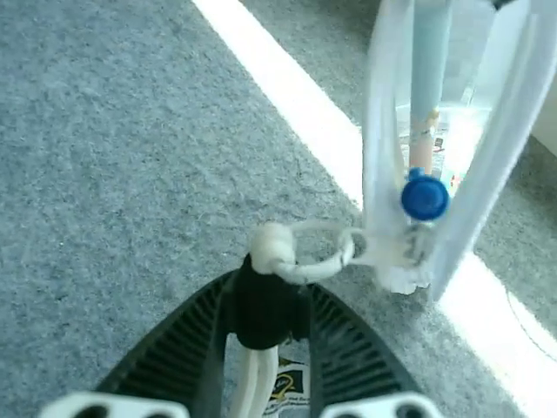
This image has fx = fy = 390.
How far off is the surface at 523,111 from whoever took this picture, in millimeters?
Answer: The camera is 112 millimeters from the surface at 523,111.
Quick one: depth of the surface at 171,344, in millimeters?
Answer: Roughly 94 millimeters.
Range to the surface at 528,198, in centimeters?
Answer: 37 centimeters.
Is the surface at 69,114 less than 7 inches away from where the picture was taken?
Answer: no
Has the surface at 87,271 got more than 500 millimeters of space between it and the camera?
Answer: no
